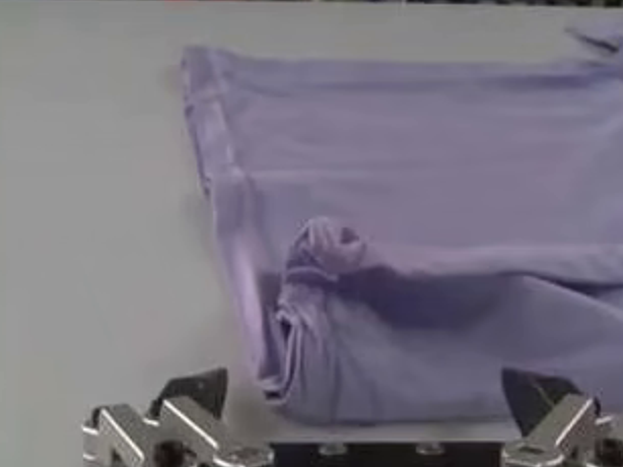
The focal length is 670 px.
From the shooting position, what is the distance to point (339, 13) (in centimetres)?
55.0

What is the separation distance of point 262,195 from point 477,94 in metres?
0.20

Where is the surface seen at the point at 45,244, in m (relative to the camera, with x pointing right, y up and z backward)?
(-0.115, -0.005, -0.292)

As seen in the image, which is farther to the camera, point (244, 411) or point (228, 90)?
point (228, 90)

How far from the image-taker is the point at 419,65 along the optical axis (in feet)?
1.56

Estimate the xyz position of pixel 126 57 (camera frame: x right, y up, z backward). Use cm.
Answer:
(-12.2, 11.6, -44.4)

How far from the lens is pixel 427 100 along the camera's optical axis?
0.44m

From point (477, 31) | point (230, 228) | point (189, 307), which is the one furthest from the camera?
point (477, 31)

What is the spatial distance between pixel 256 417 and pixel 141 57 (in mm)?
295

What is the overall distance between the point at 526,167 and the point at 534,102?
9.2 centimetres

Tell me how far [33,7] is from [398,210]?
13.16 inches

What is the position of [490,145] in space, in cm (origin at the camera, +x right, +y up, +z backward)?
(10.7, 5.3, -39.8)

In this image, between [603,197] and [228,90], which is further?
[228,90]

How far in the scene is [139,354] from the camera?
250mm

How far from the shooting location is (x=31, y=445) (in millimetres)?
217

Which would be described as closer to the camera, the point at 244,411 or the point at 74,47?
the point at 244,411

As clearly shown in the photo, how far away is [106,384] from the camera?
0.24 metres

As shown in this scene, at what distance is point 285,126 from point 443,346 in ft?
0.59

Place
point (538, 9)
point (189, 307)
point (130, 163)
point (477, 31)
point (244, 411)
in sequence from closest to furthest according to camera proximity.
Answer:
1. point (244, 411)
2. point (189, 307)
3. point (130, 163)
4. point (477, 31)
5. point (538, 9)

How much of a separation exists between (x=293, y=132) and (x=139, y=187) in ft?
0.32

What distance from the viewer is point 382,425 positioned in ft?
0.78

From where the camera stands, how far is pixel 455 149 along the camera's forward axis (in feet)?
1.28

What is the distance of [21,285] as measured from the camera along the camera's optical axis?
27.2cm
